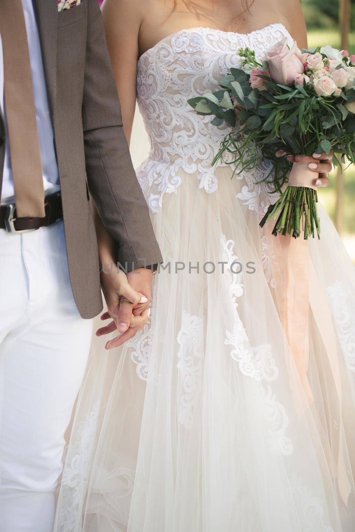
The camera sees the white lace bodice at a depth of 1.28 m.
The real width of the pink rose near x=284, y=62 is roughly 0.07 m.
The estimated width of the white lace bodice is 0.28 m.
